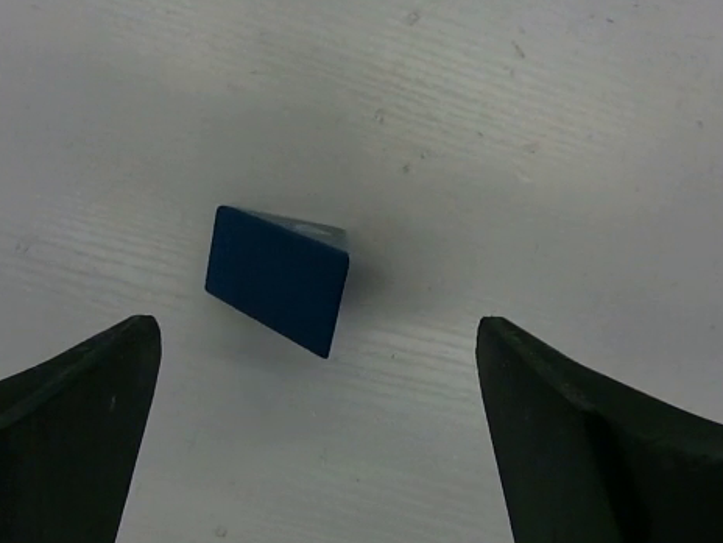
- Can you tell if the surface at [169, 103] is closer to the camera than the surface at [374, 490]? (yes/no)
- yes
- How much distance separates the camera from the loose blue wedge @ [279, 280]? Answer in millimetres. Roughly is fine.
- about 183 mm
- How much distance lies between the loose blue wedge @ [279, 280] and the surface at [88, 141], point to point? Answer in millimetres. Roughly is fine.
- about 75 mm
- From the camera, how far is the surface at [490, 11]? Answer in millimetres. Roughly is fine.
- about 184 mm
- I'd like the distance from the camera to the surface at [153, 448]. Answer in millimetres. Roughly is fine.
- about 212 mm
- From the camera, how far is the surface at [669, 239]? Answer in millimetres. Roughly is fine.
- about 204 mm
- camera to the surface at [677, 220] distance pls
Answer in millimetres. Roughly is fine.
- about 203 mm
